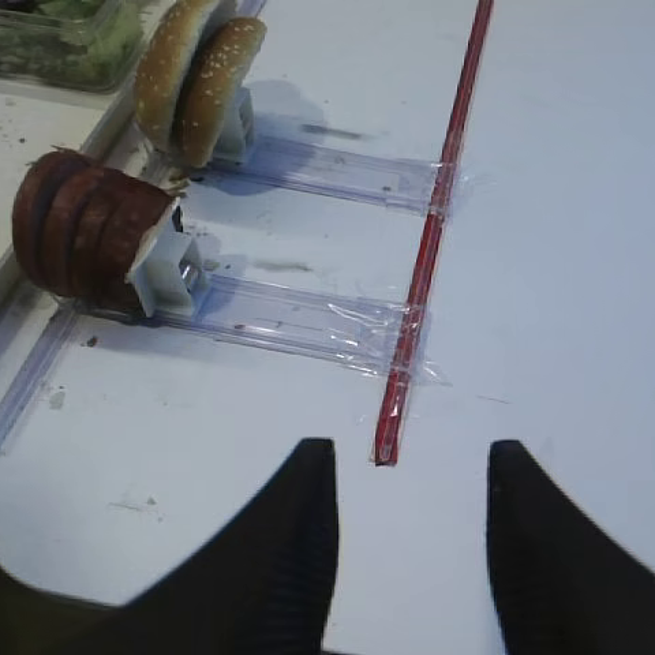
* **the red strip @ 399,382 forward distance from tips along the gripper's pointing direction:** 18.7 cm.
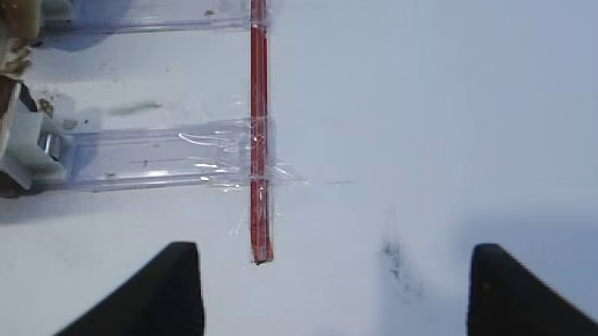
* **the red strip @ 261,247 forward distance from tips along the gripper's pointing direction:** 16.3 cm.
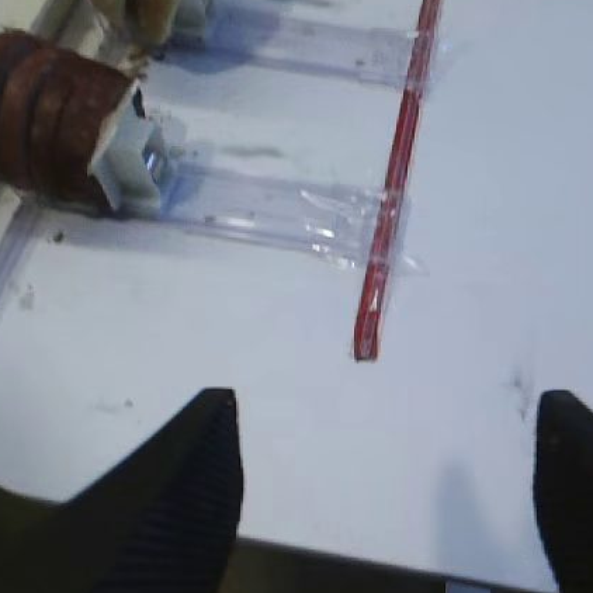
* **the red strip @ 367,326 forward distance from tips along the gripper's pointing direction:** 17.3 cm.
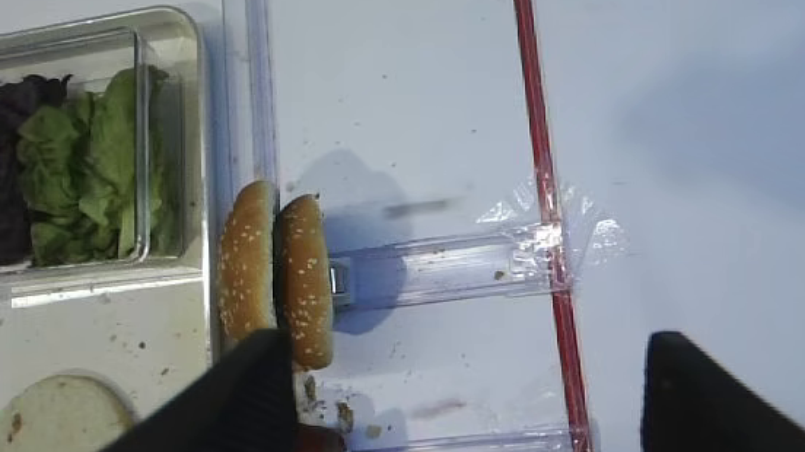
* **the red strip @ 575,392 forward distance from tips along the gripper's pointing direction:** 21.1 cm.
